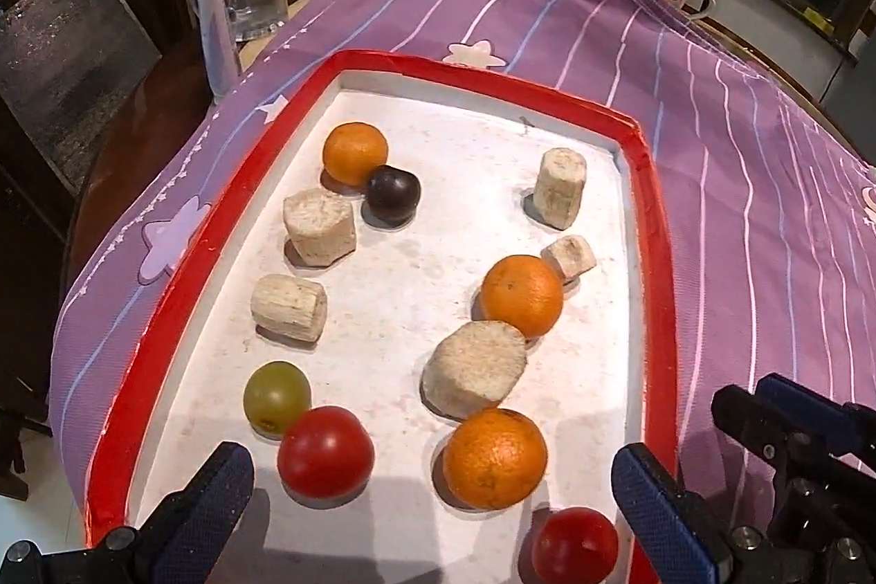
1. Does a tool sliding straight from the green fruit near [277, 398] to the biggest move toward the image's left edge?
no
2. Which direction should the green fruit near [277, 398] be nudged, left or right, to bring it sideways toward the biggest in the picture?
right
